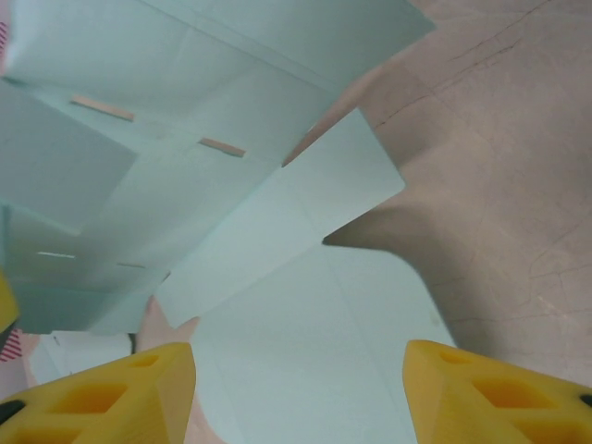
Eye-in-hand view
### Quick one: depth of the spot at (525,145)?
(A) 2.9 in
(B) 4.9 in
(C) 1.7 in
(B)

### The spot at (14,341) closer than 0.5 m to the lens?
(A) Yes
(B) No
(B)

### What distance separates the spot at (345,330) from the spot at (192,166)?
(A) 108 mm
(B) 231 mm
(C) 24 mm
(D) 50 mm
(A)

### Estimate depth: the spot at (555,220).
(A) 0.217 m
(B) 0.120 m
(B)

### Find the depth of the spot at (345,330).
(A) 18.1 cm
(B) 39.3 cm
(A)

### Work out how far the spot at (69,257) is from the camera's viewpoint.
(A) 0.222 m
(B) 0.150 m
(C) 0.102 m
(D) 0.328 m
(A)

